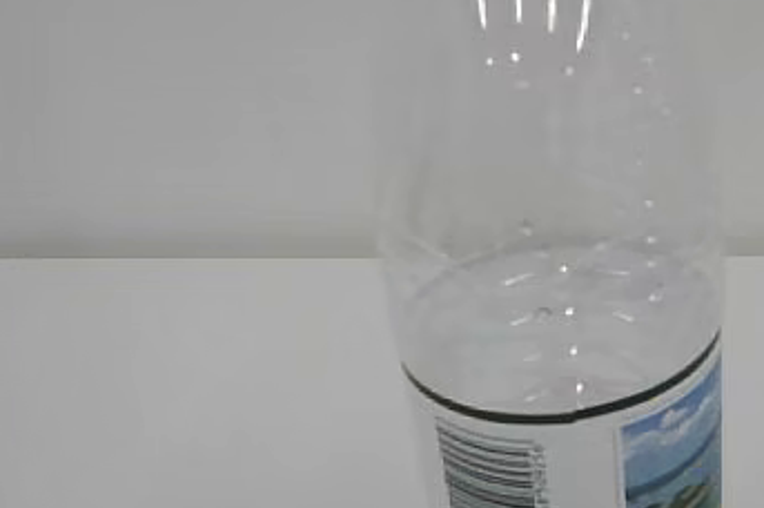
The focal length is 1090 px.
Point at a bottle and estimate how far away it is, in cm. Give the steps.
Position in the image: (549, 241)
Opposite edges: (402, 357), (718, 357)
Size in pixels = 718 - 402 = 316 px
Actual size ≈ 5.8 cm
Distance = focal length · actual size / size in pixels = 1090 · 5.8 / 316 = 20.0 cm
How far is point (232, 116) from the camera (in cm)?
47.6
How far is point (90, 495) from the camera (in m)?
0.37
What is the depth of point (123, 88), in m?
0.47
